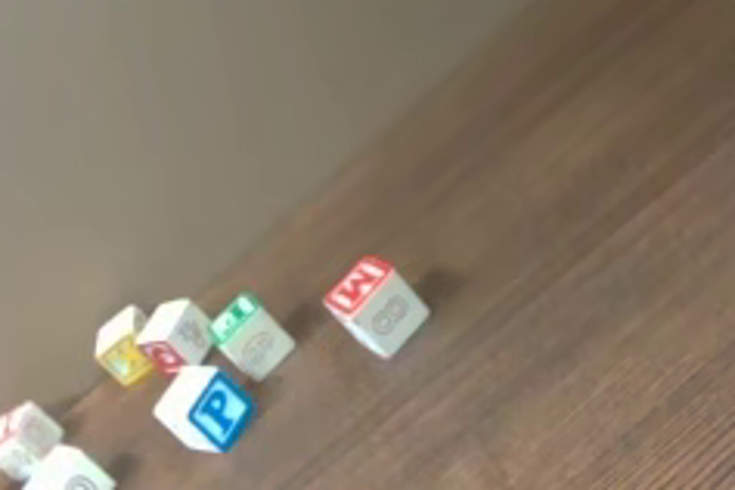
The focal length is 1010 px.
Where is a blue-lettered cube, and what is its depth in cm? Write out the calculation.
Position in the image: (206, 407)
Edge pixels: (171, 383), (239, 431)
Apparent span = √((239 - 171)² + (431 - 383)²) = 83 px
Real span ≈ 4.1 cm
Distance = focal length × real span / apparent span = 1010 × 4.1 / 83 = 49.9 cm
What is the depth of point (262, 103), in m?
0.63
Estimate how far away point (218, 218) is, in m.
0.64
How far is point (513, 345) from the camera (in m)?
0.41
